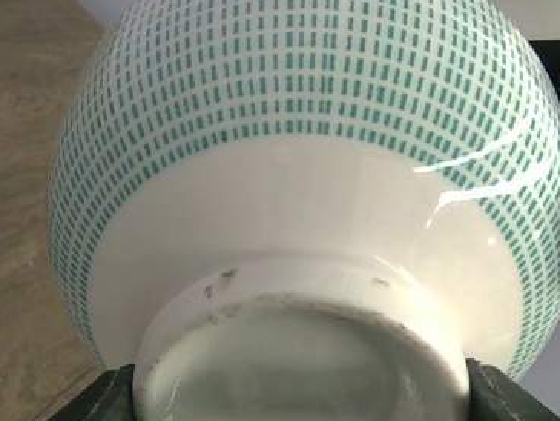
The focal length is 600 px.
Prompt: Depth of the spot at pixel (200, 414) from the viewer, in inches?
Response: 3.5in.

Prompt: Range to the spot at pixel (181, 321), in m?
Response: 0.079m.

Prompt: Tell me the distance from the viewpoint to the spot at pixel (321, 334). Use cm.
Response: 8.0cm.

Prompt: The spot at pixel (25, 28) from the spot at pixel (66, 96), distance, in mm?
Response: 82mm.

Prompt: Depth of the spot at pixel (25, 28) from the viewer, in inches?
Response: 20.9in.

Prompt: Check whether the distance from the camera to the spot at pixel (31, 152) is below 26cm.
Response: No.

